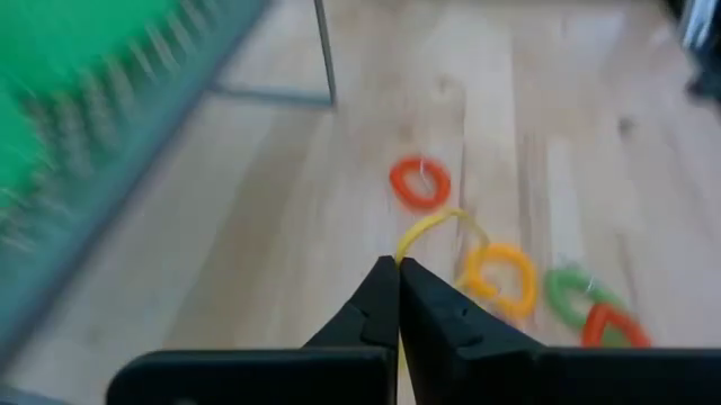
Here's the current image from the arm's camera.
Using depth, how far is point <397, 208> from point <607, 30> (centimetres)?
37.0
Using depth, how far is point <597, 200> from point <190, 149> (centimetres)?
36.5
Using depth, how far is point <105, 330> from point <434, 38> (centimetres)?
44.6
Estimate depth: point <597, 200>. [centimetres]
29.0
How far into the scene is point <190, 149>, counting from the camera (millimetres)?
354
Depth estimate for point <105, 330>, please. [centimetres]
25.6
